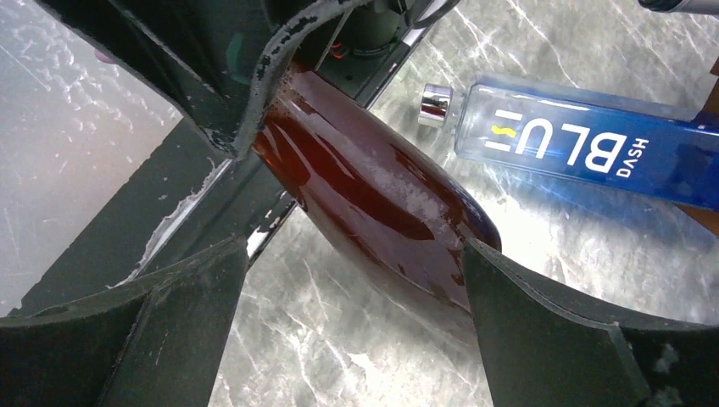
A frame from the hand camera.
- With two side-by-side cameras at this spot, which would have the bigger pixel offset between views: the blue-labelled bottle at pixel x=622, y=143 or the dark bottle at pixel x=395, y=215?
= the dark bottle
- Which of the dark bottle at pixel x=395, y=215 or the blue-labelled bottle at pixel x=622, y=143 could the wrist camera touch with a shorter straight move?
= the dark bottle
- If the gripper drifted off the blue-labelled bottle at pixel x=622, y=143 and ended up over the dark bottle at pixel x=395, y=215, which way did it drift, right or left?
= left
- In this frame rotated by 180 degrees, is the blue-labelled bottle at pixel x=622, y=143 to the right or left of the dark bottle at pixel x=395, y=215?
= left
